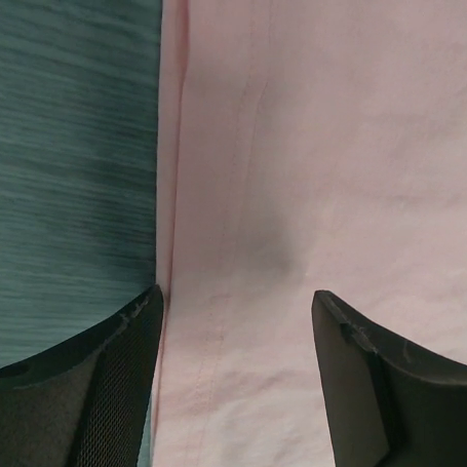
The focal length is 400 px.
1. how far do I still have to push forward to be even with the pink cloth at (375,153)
4.5 cm
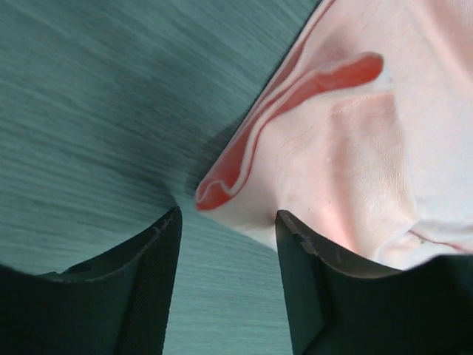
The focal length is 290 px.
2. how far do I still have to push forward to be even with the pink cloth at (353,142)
3.2 cm
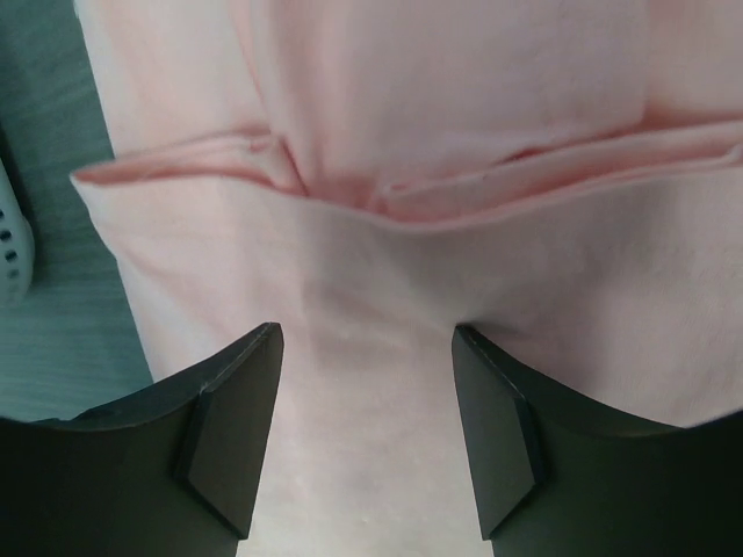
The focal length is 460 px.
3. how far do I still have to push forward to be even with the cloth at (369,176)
3.1 cm
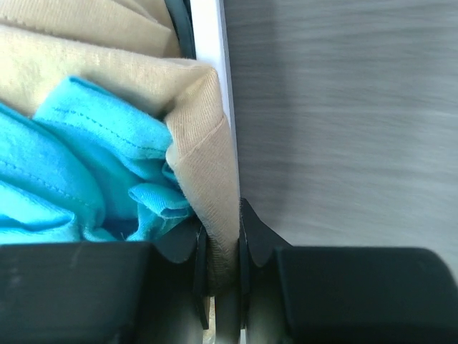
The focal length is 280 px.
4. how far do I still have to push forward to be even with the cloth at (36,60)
0.9 cm
